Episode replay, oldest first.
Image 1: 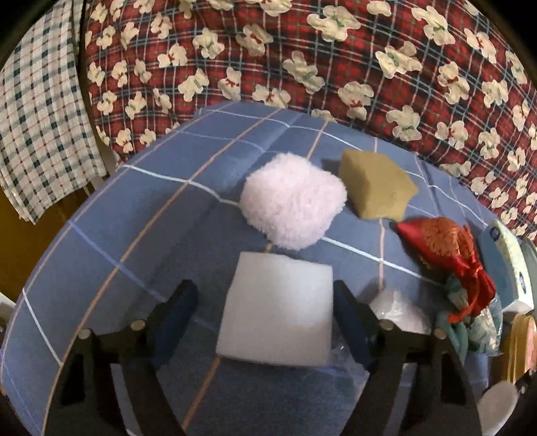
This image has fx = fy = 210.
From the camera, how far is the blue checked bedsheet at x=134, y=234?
That's 136mm.

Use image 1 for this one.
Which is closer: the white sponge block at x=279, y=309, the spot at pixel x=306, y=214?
The white sponge block at x=279, y=309, by the look of it.

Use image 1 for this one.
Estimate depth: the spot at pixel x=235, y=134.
Maybe 243mm.

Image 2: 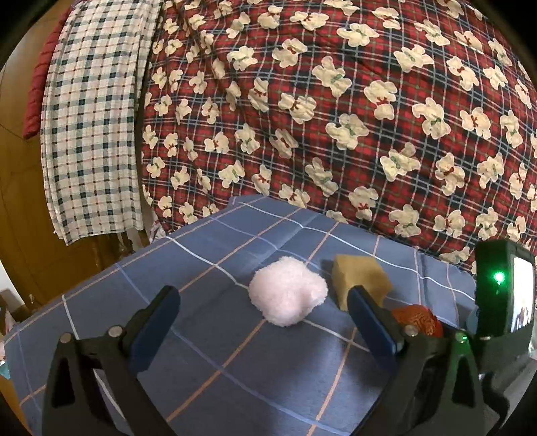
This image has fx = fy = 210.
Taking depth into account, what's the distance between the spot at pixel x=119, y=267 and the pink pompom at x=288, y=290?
About 212mm apart.

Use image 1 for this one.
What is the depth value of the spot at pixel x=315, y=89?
Looks like 285mm.

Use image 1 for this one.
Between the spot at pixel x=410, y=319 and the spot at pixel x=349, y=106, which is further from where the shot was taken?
The more distant is the spot at pixel x=349, y=106.

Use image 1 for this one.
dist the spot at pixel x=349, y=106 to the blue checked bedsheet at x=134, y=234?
Estimated: 357mm.

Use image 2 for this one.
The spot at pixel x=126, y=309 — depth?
Maybe 167mm.

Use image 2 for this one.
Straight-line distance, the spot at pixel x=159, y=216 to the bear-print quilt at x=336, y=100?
Just about 656mm.

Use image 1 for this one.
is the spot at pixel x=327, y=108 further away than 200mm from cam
Yes

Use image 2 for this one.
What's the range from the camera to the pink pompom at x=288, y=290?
Approximately 191mm.

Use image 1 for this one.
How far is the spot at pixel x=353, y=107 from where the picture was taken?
Looks like 279mm.

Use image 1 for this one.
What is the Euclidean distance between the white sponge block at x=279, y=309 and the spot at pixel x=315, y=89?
That's roughly 347mm.

